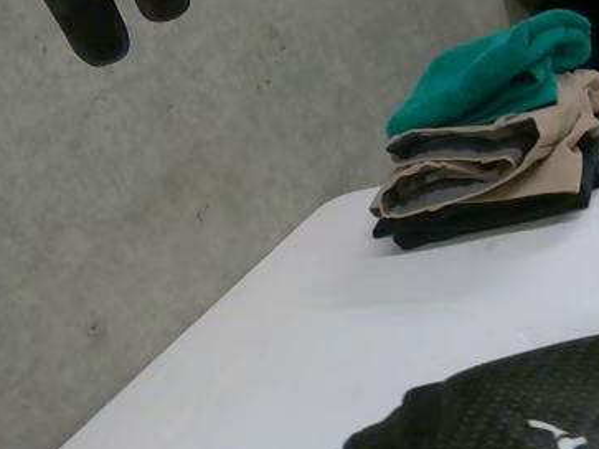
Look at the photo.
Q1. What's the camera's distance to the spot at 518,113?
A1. About 0.603 meters.

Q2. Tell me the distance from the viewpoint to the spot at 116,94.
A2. About 0.804 meters.

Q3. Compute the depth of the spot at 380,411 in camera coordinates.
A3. About 0.480 meters.

